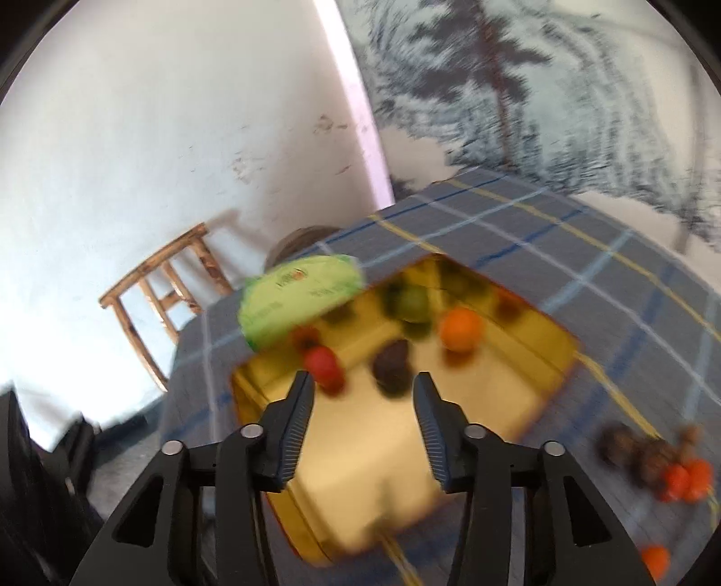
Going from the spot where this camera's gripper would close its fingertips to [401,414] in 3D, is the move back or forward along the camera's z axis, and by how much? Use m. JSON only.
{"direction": "forward", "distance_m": 0.079}

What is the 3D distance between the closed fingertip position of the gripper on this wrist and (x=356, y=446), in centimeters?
9.9

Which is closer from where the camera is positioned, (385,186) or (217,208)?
(217,208)

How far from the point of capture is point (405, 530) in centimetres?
13.9

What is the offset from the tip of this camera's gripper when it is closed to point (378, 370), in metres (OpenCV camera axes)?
(0.013, 0.017, 0.091)

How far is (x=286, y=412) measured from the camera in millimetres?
85

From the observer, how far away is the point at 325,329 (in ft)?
0.831

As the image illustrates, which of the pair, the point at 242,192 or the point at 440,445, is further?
the point at 242,192

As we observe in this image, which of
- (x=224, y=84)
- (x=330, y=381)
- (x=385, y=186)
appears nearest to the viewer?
(x=330, y=381)

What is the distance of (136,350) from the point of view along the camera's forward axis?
584mm

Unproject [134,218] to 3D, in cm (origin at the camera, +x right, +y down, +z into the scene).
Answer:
(-71.7, -27.2, 62.6)

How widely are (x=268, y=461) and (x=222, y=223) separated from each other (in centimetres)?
92.0

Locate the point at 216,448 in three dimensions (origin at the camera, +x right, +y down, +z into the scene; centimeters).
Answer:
(-4.5, 4.5, 7.0)

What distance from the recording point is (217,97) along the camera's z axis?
591 millimetres

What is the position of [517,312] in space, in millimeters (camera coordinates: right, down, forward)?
(133, 7, 211)

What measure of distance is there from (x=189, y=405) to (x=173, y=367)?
3.44 inches

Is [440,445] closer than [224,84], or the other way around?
[440,445]

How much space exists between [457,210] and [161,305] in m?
0.783

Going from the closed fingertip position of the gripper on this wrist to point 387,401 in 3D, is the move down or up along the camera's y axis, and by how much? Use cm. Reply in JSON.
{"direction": "down", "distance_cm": 4.4}

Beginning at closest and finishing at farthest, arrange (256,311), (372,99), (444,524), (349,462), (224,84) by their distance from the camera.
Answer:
(444,524), (349,462), (256,311), (224,84), (372,99)

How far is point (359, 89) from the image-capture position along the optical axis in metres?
0.750

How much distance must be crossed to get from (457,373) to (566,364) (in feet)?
0.317

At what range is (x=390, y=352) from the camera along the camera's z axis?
0.221 meters

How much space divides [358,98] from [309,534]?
1.100 m

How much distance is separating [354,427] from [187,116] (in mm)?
922

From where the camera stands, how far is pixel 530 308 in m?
0.194

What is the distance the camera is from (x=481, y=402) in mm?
197
